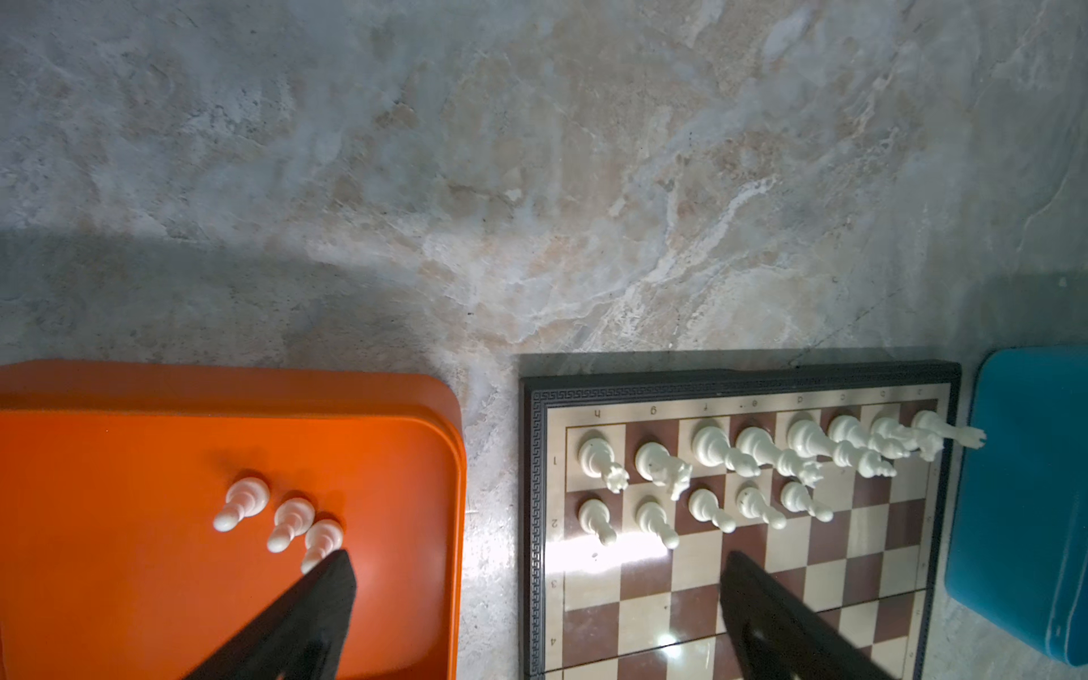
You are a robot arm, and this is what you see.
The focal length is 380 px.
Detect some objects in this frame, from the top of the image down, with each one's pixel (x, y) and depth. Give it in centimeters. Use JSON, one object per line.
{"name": "white chess piece", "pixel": [889, 428], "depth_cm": 22.8}
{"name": "white chess piece", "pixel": [969, 437], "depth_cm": 21.8}
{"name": "white chess piece", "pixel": [755, 442], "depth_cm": 20.4}
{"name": "white chess piece", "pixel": [931, 443], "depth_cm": 20.8}
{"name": "white chess piece", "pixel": [711, 447], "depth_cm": 19.6}
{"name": "white chess piece", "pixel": [596, 457], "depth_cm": 18.3}
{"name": "white chess piece", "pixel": [653, 461], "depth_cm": 19.0}
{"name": "white chess piece", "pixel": [868, 462], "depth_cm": 18.6}
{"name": "white chess piece", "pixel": [247, 497], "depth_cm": 16.3}
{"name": "white chess piece", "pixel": [795, 497], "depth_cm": 21.8}
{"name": "white chess piece", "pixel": [750, 501], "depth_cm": 21.1}
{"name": "white chess piece", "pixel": [704, 506], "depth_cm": 20.3}
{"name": "white chess piece", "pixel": [594, 515], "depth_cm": 18.8}
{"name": "white chess piece", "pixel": [295, 516], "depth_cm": 16.8}
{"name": "white chess piece", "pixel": [651, 517], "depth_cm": 19.7}
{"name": "white chess piece", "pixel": [325, 536], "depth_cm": 17.4}
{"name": "chessboard", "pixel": [628, 537], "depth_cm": 20.4}

